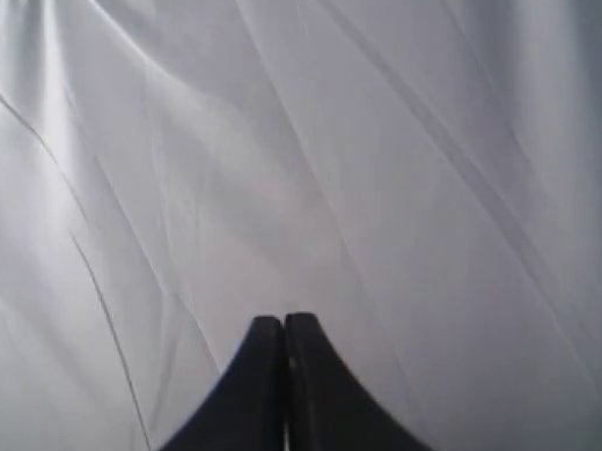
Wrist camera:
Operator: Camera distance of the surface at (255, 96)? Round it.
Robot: About 0.58 metres from the camera.
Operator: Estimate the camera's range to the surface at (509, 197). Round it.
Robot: Depth: 0.58 metres.
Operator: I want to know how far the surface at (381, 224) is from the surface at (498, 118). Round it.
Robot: Best guess: 0.16 metres.
